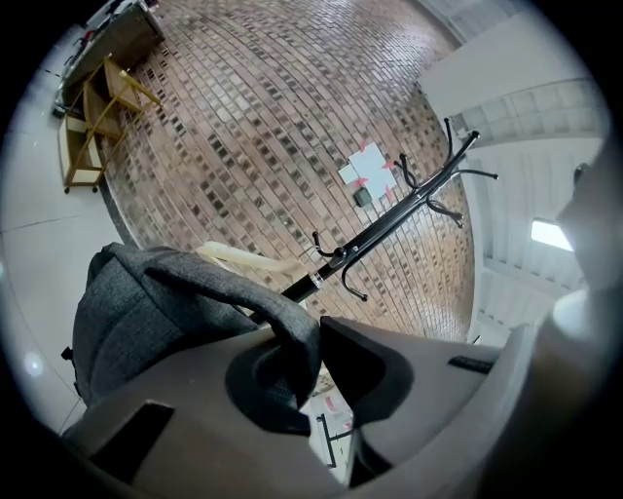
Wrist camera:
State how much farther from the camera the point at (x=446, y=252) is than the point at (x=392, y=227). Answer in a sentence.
The camera's distance to the point at (x=446, y=252) is greater than its distance to the point at (x=392, y=227) by 26.7 inches.
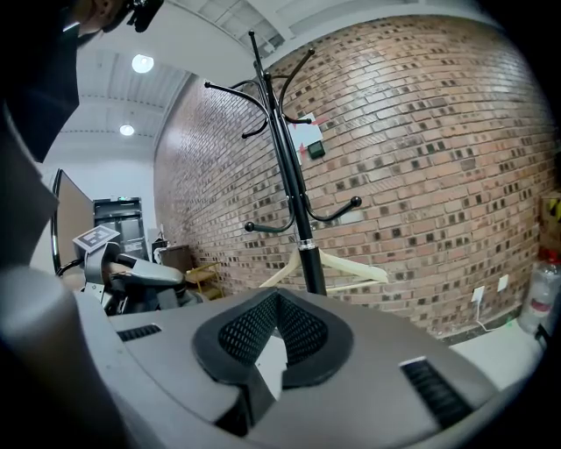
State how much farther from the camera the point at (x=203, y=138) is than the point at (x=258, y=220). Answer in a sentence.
The camera's distance to the point at (x=203, y=138) is greater than its distance to the point at (x=258, y=220) by 14.7 inches.
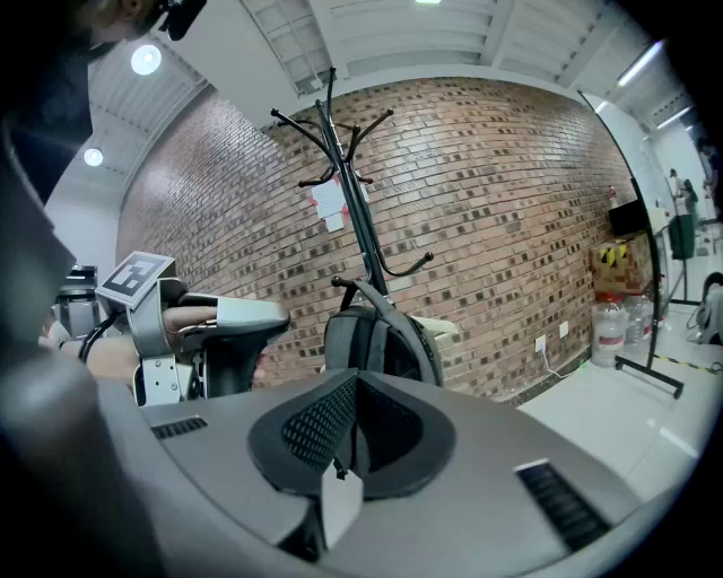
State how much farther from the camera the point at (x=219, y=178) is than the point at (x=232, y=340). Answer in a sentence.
The camera's distance to the point at (x=219, y=178) is greater than its distance to the point at (x=232, y=340) by 35.8 inches.
